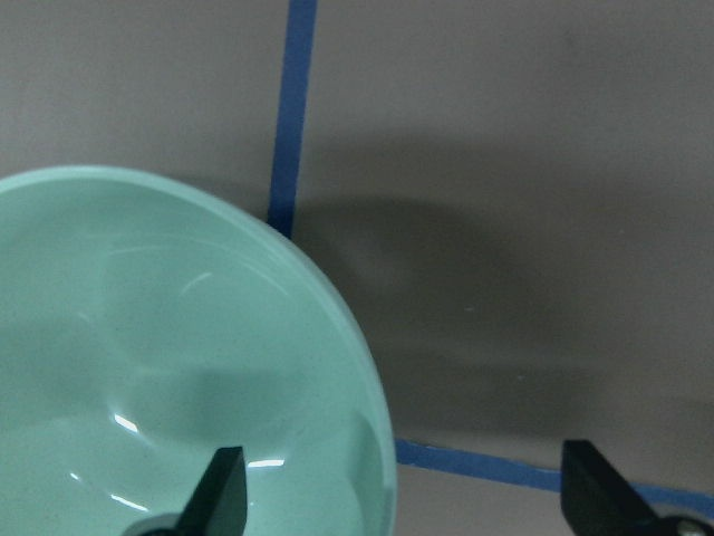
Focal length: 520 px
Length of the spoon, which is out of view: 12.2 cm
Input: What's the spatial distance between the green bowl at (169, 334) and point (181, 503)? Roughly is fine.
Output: The actual distance between the green bowl at (169, 334) and point (181, 503) is close to 0.06 metres.
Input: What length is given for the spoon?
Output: 12.2 cm
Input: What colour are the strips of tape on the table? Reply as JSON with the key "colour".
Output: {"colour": "blue"}
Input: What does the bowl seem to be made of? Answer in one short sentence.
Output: It seems to be made of smooth, glossy plastic or glazed ceramic.
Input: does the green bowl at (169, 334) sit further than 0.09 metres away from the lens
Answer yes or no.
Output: Yes.
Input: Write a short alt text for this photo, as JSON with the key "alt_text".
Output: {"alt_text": "A robot gripper's dark fingertips around the rim of a pale green bowl on a grey surface marked with blue lines"}
